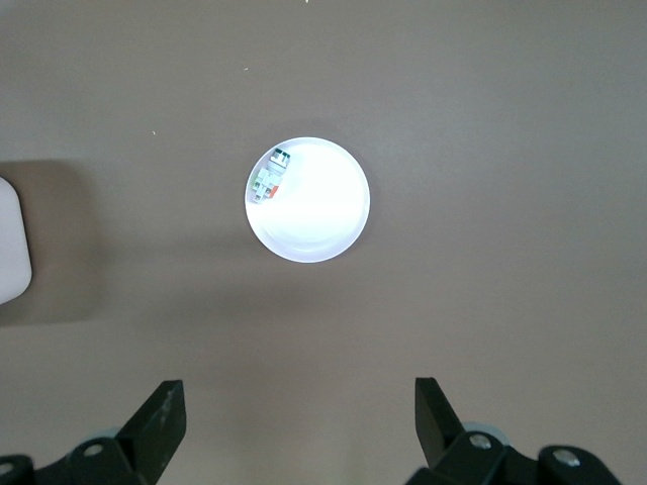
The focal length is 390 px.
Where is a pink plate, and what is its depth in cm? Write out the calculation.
Pixel: (324, 227)
Edges: (307, 137), (307, 263)
Apparent span = 263 - 137 = 126 px
Physical span ≈ 18.5 cm
Distance = focal length · physical span / apparent span = 390 · 18.5 / 126 = 57.3 cm
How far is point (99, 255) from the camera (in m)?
0.61
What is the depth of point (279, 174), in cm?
55.8
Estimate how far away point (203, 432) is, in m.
0.65
